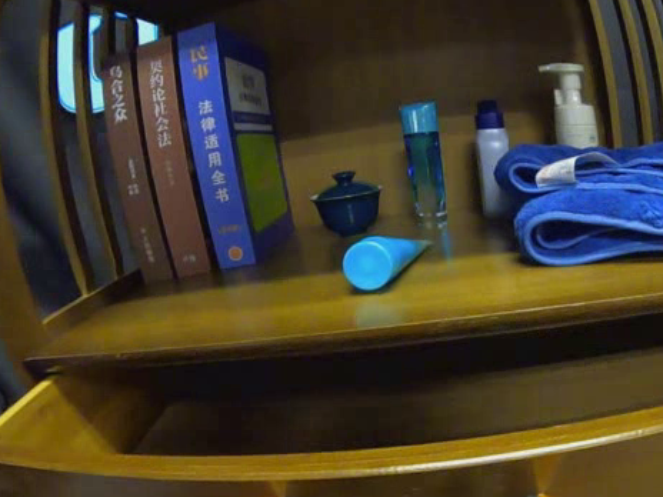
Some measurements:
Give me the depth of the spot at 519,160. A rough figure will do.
It's about 12 in away.
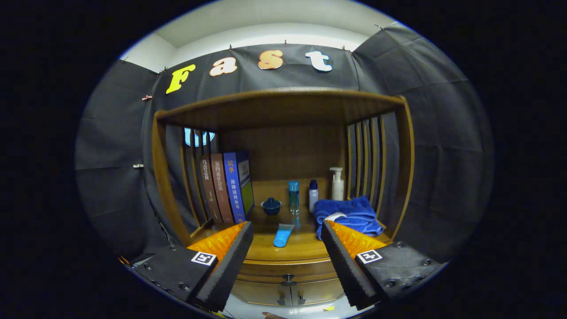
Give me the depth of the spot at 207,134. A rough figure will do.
It's about 18 in away.
